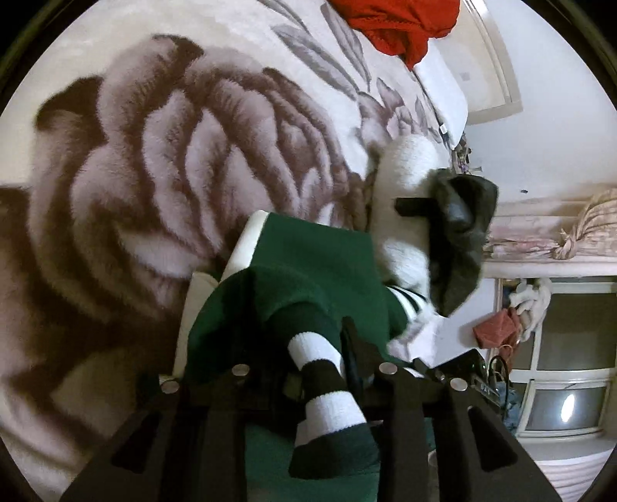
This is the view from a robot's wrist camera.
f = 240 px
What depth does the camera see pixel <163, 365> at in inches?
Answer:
5.1 inches
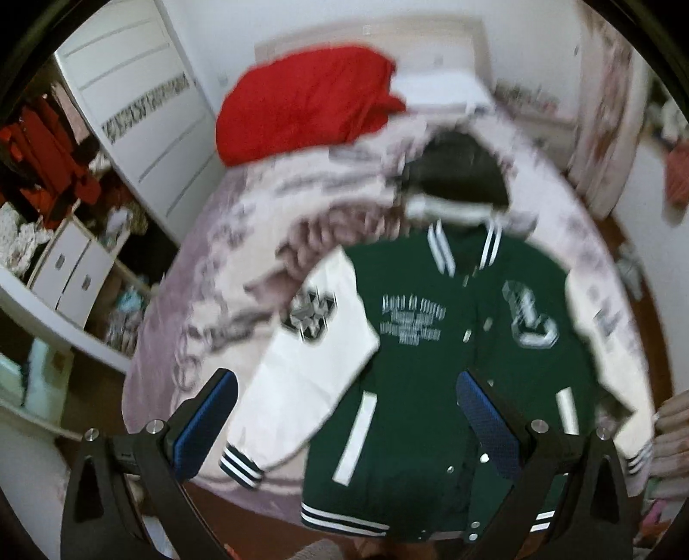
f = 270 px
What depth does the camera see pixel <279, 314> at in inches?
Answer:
24.1 inches
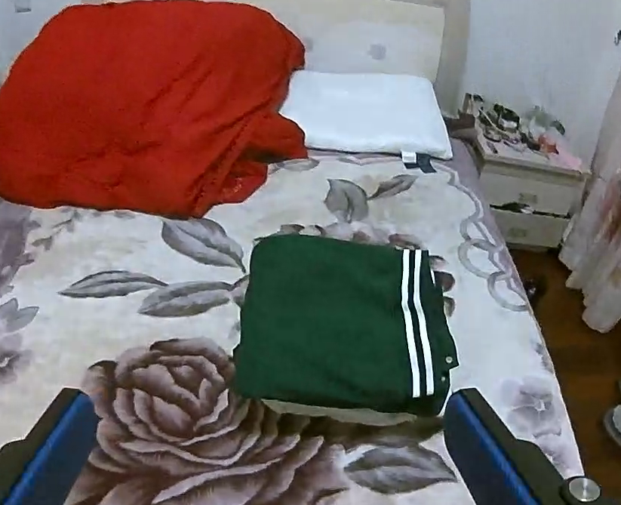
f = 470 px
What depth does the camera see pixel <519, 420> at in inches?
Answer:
30.5 inches
